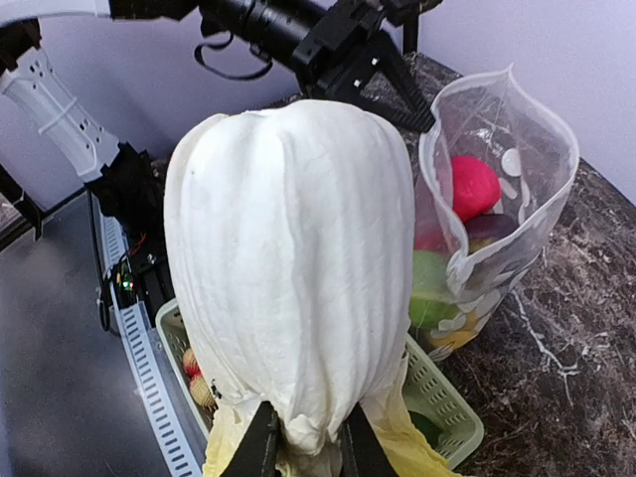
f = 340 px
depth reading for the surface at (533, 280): 0.390 m
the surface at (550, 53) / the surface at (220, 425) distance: 0.749 m
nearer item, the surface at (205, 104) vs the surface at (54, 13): the surface at (54, 13)
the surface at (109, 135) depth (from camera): 0.392 m
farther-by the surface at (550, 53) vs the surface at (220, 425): 0.373 m
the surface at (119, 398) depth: 0.366 m
